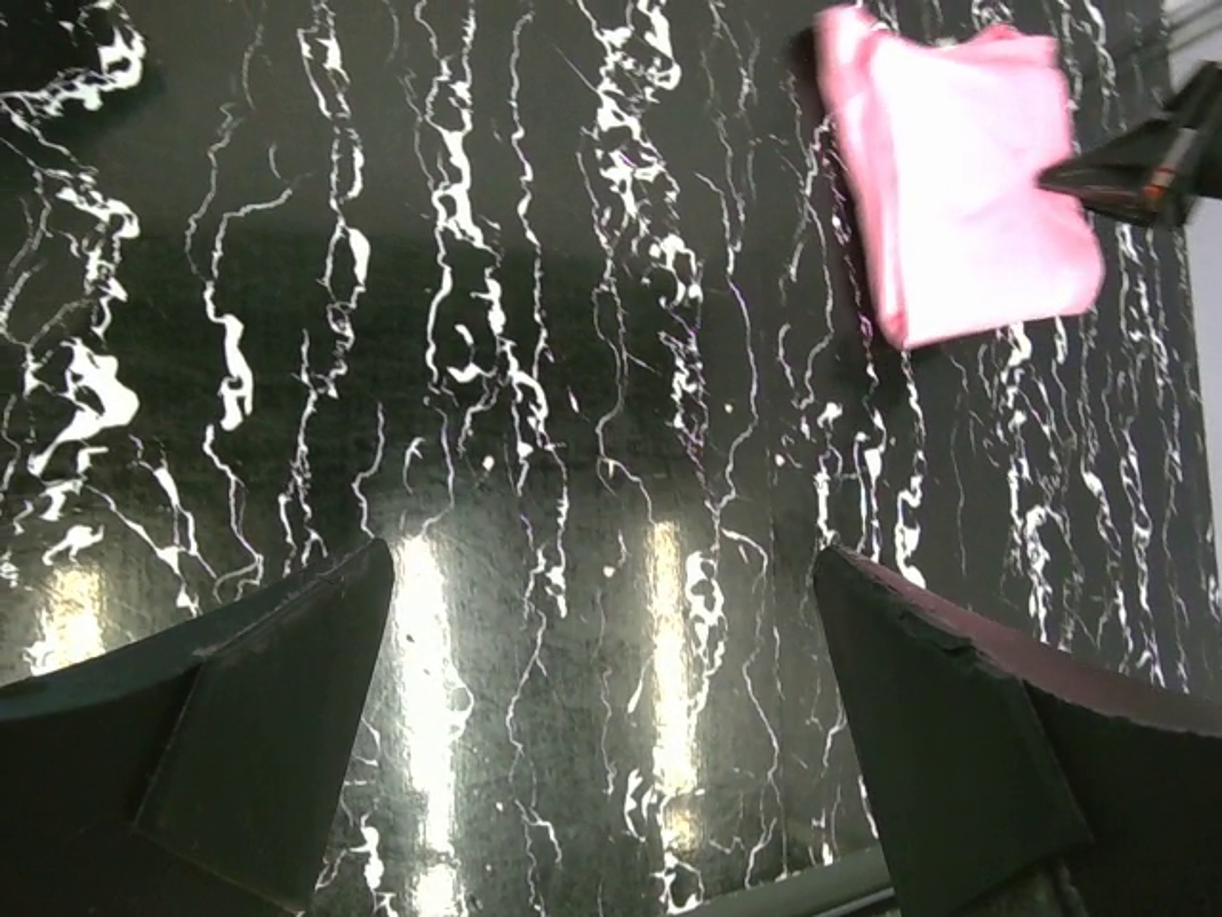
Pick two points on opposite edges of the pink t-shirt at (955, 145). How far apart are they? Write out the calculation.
Actual size ≈ 20.5 cm
Endpoints: (935, 47), (992, 327)
Apparent size = √((992 - 935)² + (327 - 47)²) = 286 px
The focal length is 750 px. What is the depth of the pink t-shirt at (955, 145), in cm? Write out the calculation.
Distance from the camera = focal length × actual size / apparent size = 750 × 20.5 / 286 = 53.8 cm
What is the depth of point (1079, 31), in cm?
64.8
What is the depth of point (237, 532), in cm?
33.5
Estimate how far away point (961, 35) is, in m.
0.578
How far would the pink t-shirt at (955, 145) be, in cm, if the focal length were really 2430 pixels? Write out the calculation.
Distance from the camera = focal length × actual size / apparent size = 2430 × 20.5 / 286 = 174.2 cm
